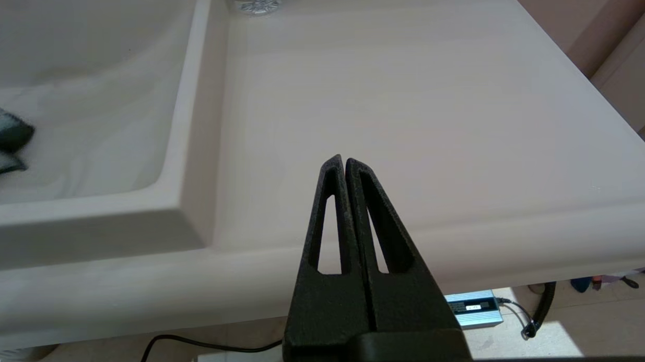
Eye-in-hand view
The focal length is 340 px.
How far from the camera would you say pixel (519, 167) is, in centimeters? ~28.5 centimeters
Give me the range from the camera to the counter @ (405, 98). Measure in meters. ~0.338 meters
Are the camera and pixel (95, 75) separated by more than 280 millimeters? Yes
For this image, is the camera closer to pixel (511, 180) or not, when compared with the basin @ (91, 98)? Yes
